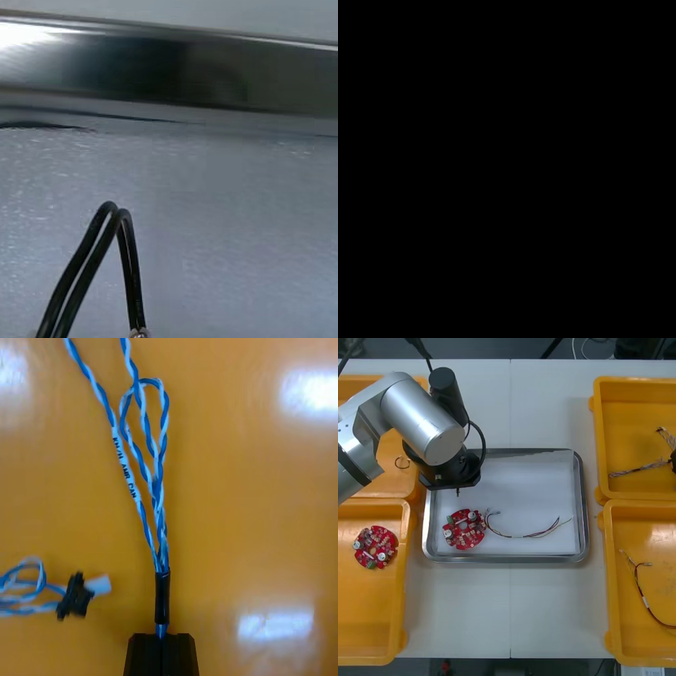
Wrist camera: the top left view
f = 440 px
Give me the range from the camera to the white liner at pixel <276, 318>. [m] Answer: 0.120 m
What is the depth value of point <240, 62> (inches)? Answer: 3.0 in
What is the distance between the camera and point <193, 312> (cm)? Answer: 11.6 cm
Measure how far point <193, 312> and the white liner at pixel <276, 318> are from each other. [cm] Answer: 2.3 cm
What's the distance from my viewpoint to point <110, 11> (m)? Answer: 0.099 m
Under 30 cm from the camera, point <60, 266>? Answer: yes
